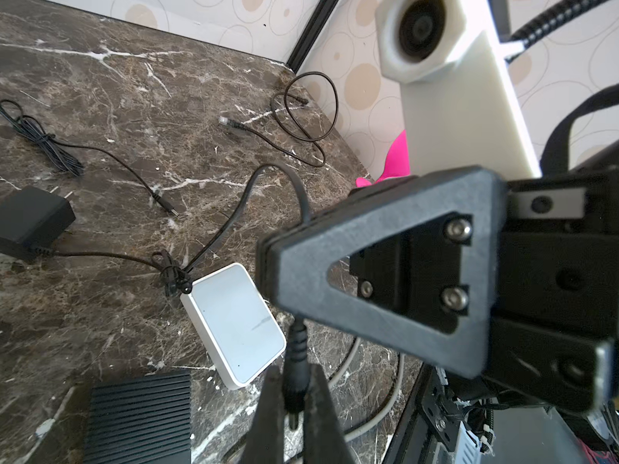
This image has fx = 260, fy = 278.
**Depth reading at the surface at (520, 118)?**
Approx. 4.1 in.

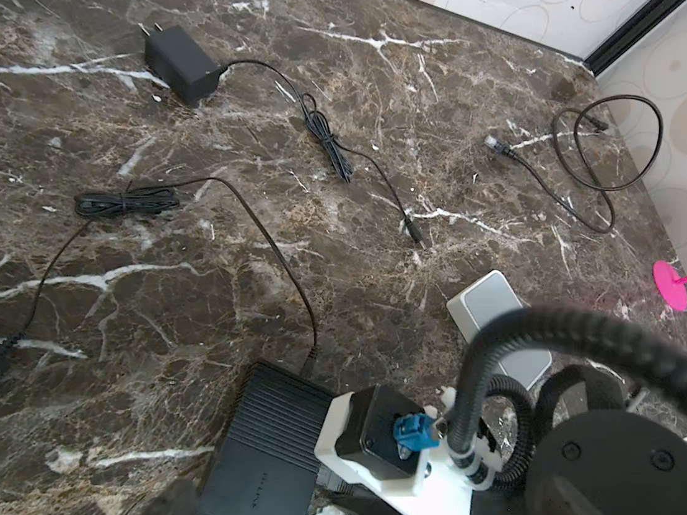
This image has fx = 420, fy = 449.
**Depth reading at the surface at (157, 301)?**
Approx. 11.7 in.

